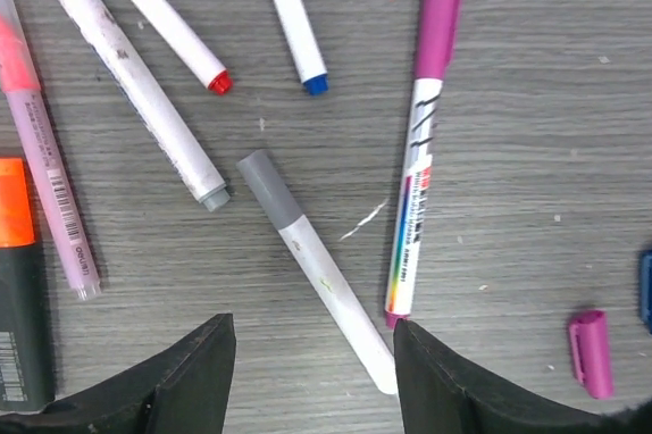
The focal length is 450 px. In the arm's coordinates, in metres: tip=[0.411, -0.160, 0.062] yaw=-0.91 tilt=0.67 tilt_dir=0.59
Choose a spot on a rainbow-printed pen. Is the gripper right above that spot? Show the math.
Rainbow-printed pen: at (439, 16)
Where the gripper would land: (307, 292)
Offset right in the picture: about 0.045 m
Offset up in the picture: about 0.105 m
Picture right, in the arm's axes = (cos(yaw), sin(yaw)) = (cos(-0.91), sin(-0.91)) = (0.614, -0.790)
Picture up, in the arm's axes = (-sin(yaw), cos(yaw)) = (0.790, 0.614)
Move = offset right * picture right + offset up * picture up = 0.045 * (0.614, -0.790) + 0.105 * (0.790, 0.614) = (0.111, 0.029) m
Target = tip + move = (0.411, -0.160) + (0.111, 0.029) = (0.522, -0.131) m
Distance to move = sqrt(0.111^2 + 0.029^2) = 0.115 m
Lined up (within 0.02 m)? 0.115 >= 0.02, so no
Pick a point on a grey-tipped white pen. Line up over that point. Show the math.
Grey-tipped white pen: at (302, 241)
Where the gripper would land: (307, 292)
Offset right in the picture: about -0.002 m
Offset up in the picture: about 0.023 m
Picture right, in the arm's axes = (cos(yaw), sin(yaw)) = (cos(-0.91), sin(-0.91)) = (0.614, -0.790)
Picture up, in the arm's axes = (-sin(yaw), cos(yaw)) = (0.790, 0.614)
Move = offset right * picture right + offset up * picture up = -0.002 * (0.614, -0.790) + 0.023 * (0.790, 0.614) = (0.017, 0.016) m
Target = tip + move = (0.411, -0.160) + (0.017, 0.016) = (0.428, -0.144) m
Distance to move = sqrt(0.017^2 + 0.016^2) = 0.023 m
Lined up before moving (within 0.02 m)? 0.023 >= 0.02, so no
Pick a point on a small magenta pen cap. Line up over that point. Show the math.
Small magenta pen cap: at (587, 326)
Where the gripper would land: (307, 292)
Offset right in the picture: about 0.122 m
Offset up in the picture: about -0.013 m
Picture right, in the arm's axes = (cos(yaw), sin(yaw)) = (cos(-0.91), sin(-0.91)) = (0.614, -0.790)
Picture up, in the arm's axes = (-sin(yaw), cos(yaw)) = (0.790, 0.614)
Move = offset right * picture right + offset up * picture up = 0.122 * (0.614, -0.790) + (-0.013) * (0.790, 0.614) = (0.065, -0.104) m
Target = tip + move = (0.411, -0.160) + (0.065, -0.104) = (0.476, -0.264) m
Distance to move = sqrt(0.065^2 + (-0.104)^2) = 0.123 m
Lined up before moving (within 0.02 m)? 0.123 >= 0.02, so no
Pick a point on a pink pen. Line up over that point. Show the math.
Pink pen: at (30, 127)
Where the gripper would land: (307, 292)
Offset right in the picture: about -0.101 m
Offset up in the picture: about 0.065 m
Picture right, in the arm's axes = (cos(yaw), sin(yaw)) = (cos(-0.91), sin(-0.91)) = (0.614, -0.790)
Picture up, in the arm's axes = (-sin(yaw), cos(yaw)) = (0.790, 0.614)
Move = offset right * picture right + offset up * picture up = -0.101 * (0.614, -0.790) + 0.065 * (0.790, 0.614) = (-0.011, 0.120) m
Target = tip + move = (0.411, -0.160) + (-0.011, 0.120) = (0.400, -0.040) m
Distance to move = sqrt((-0.011)^2 + 0.120^2) = 0.121 m
Lined up before moving (within 0.02 m)? 0.121 >= 0.02, so no
